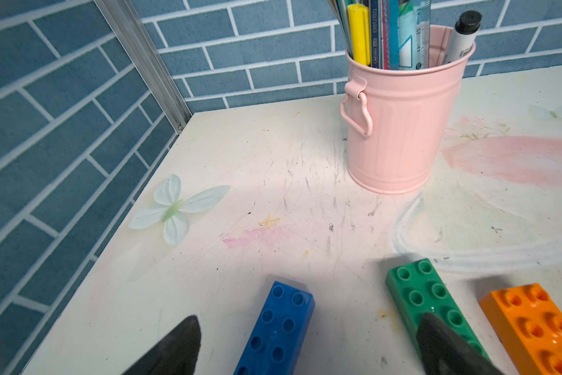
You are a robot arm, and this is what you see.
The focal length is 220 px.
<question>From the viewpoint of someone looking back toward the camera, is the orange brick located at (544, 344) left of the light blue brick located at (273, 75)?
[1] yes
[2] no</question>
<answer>[1]</answer>
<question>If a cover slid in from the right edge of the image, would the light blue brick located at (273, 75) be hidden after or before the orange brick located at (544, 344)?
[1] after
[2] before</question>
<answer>[1]</answer>
